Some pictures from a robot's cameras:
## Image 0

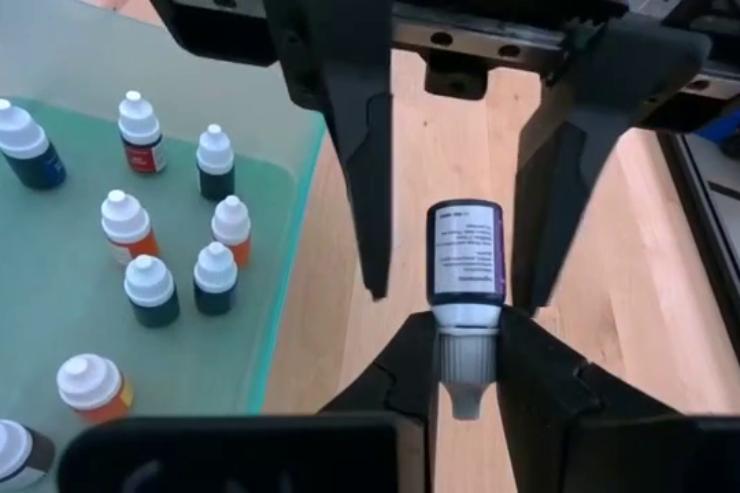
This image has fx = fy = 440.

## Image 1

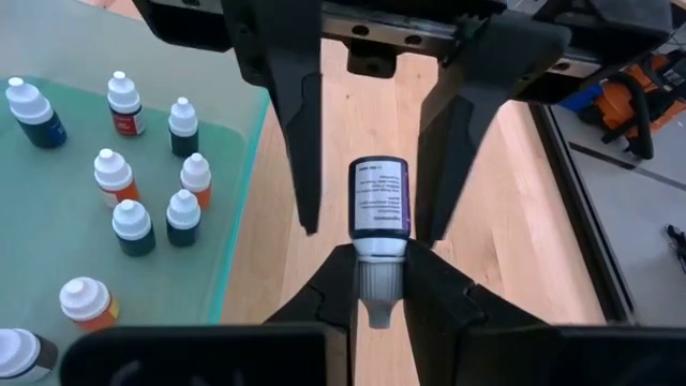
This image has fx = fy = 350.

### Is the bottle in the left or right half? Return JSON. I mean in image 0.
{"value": "left"}

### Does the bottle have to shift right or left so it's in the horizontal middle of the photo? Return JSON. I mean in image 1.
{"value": "right"}

